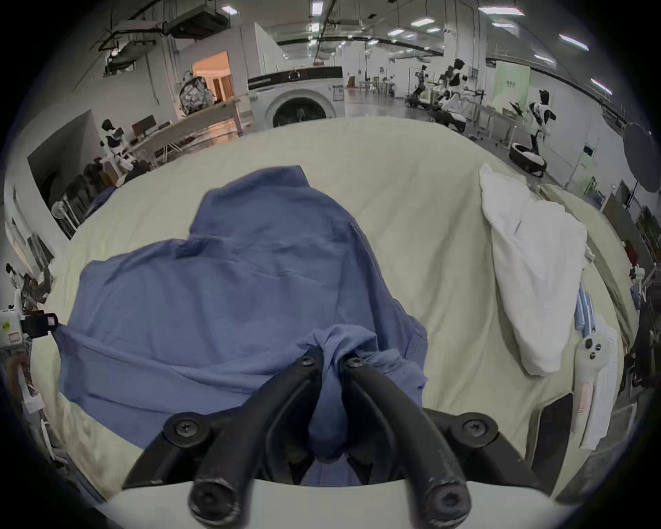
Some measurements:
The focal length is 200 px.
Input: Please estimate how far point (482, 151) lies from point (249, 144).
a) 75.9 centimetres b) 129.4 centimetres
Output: a)
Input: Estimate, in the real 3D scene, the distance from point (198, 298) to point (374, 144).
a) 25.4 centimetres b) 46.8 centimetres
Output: b)
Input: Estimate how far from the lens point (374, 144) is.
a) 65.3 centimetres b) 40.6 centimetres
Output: b)
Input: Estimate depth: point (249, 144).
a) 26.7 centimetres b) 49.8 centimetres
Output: b)
